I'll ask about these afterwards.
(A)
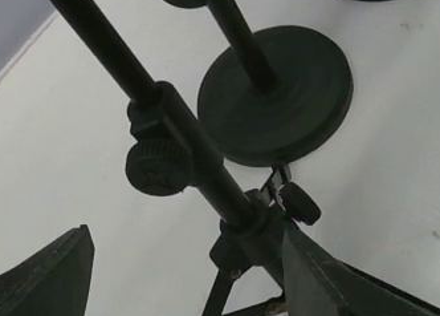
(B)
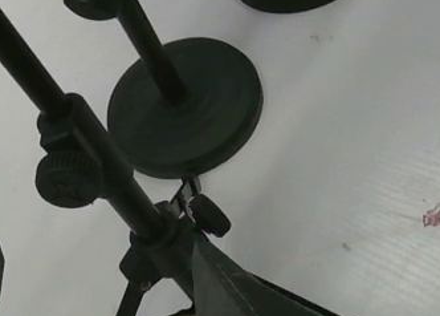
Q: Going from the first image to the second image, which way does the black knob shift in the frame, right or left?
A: left
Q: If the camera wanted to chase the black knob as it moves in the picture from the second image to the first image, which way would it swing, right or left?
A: right
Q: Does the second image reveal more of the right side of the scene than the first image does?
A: yes
